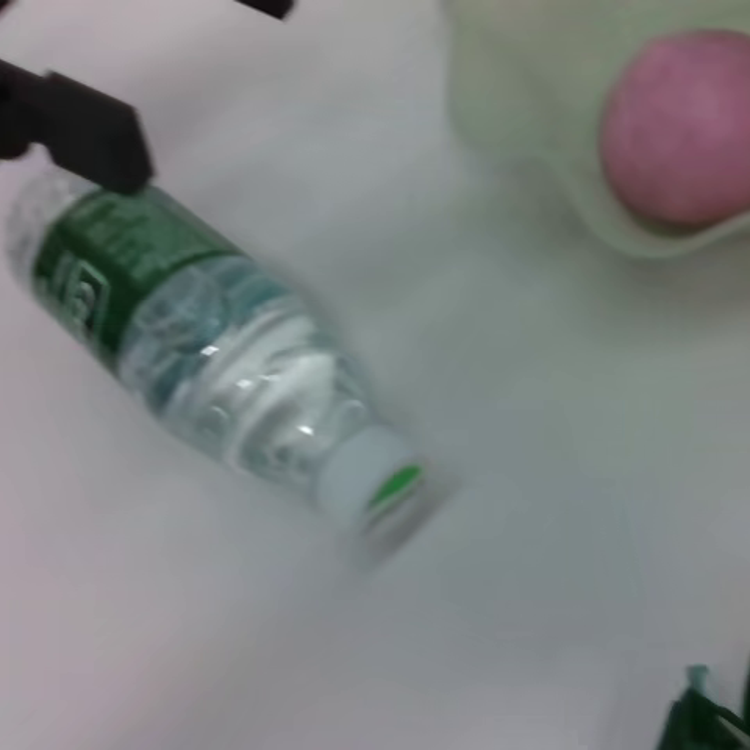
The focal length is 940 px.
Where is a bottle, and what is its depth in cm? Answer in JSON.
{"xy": [199, 335], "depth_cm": 28.6}
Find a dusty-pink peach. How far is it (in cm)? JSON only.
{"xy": [700, 122], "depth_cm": 28.8}
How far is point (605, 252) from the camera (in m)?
0.34
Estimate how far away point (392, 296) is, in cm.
34.5
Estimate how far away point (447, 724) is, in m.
0.27
